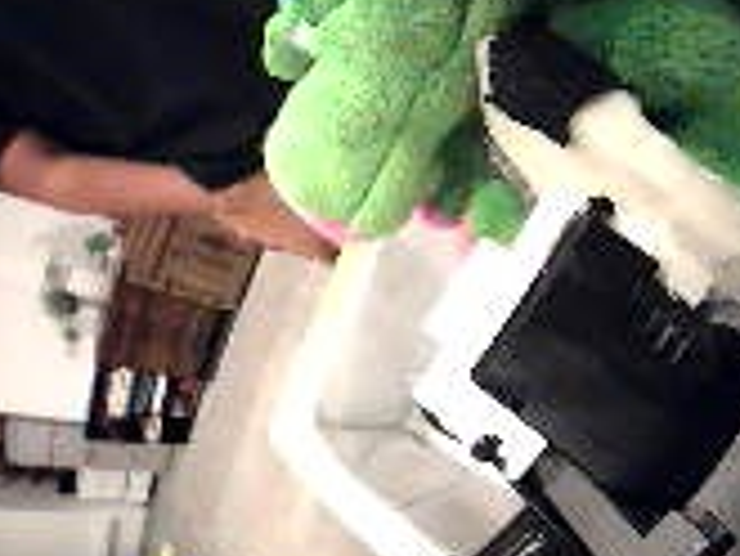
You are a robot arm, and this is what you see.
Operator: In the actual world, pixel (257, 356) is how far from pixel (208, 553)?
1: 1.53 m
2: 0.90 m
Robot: 1
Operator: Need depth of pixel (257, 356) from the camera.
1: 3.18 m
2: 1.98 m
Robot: 2
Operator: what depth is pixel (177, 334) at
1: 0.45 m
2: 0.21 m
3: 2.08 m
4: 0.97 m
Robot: 3
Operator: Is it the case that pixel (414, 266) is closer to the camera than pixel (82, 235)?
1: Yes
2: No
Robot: 1
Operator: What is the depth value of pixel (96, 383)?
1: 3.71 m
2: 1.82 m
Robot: 2
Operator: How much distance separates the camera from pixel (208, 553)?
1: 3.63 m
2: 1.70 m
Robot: 2
